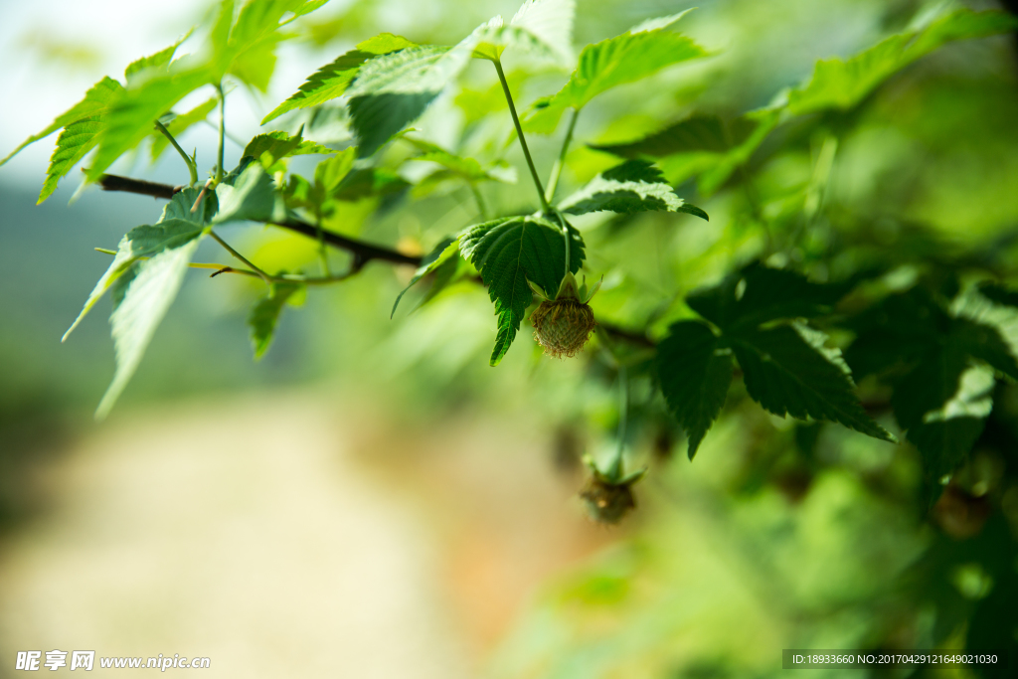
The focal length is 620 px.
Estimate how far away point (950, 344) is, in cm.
15.3
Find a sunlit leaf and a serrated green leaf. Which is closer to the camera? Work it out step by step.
Sunlit leaf: at (617, 68), depth ≈ 13.1 cm
Serrated green leaf: at (146, 301), depth ≈ 9.9 cm
Compare the depths: 9.9 < 13.1
Answer: serrated green leaf
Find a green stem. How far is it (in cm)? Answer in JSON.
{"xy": [521, 136], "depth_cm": 12.2}
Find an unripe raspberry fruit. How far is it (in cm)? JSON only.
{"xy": [564, 320], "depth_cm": 12.3}
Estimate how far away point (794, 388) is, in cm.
13.1
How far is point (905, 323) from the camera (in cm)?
15.8
